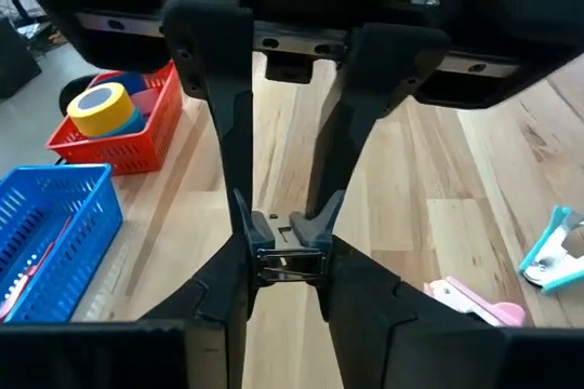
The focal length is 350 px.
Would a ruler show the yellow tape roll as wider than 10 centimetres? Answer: no
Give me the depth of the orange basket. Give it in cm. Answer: 35.0
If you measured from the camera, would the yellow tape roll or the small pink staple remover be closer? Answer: small pink staple remover
